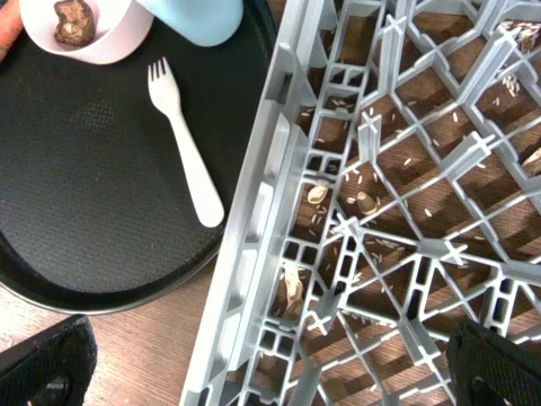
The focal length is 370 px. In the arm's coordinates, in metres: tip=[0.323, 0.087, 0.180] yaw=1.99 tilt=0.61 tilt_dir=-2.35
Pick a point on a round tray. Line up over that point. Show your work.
Round tray: pixel (82, 231)
Going straight down, the gripper lands at: (327, 281)
Error right in the image: about -0.220 m
Error up in the image: about 0.039 m
Image right, in the arm's axes = (cos(yaw), sin(yaw)) = (cos(1.99), sin(1.99)) = (-0.407, 0.913)
Image up, in the arm's axes = (-sin(yaw), cos(yaw)) = (-0.913, -0.407)
Move = error right * image right + error up * image up = -0.220 * (-0.407, 0.913) + 0.039 * (-0.913, -0.407) = (0.054, -0.217) m
Target = tip + move = (0.323, 0.087) + (0.054, -0.217) = (0.377, -0.130) m
Distance to move = sqrt(0.054^2 + (-0.217)^2) = 0.224 m
Lined up to begin with (within 0.02 m)? 0.224 >= 0.02, so no
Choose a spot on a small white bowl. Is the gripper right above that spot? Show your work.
Small white bowl: pixel (123, 17)
Going straight down, the gripper lands at: (327, 281)
Error right in the image: about -0.156 m
Error up in the image: about 0.208 m
Image right, in the arm's axes = (cos(yaw), sin(yaw)) = (cos(1.99), sin(1.99)) = (-0.407, 0.913)
Image up, in the arm's axes = (-sin(yaw), cos(yaw)) = (-0.913, -0.407)
Move = error right * image right + error up * image up = -0.156 * (-0.407, 0.913) + 0.208 * (-0.913, -0.407) = (-0.126, -0.227) m
Target = tip + move = (0.323, 0.087) + (-0.126, -0.227) = (0.197, -0.140) m
Distance to move = sqrt((-0.126)^2 + (-0.227)^2) = 0.260 m
Lined up (within 0.02 m)? 0.260 >= 0.02, so no
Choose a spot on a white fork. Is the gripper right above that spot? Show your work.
White fork: pixel (162, 85)
Going straight down, the gripper lands at: (327, 281)
Error right in the image: about -0.137 m
Error up in the image: about 0.163 m
Image right, in the arm's axes = (cos(yaw), sin(yaw)) = (cos(1.99), sin(1.99)) = (-0.407, 0.913)
Image up, in the arm's axes = (-sin(yaw), cos(yaw)) = (-0.913, -0.407)
Move = error right * image right + error up * image up = -0.137 * (-0.407, 0.913) + 0.163 * (-0.913, -0.407) = (-0.093, -0.191) m
Target = tip + move = (0.323, 0.087) + (-0.093, -0.191) = (0.230, -0.104) m
Distance to move = sqrt((-0.093)^2 + (-0.191)^2) = 0.212 m
Lined up (within 0.02 m)? 0.212 >= 0.02, so no
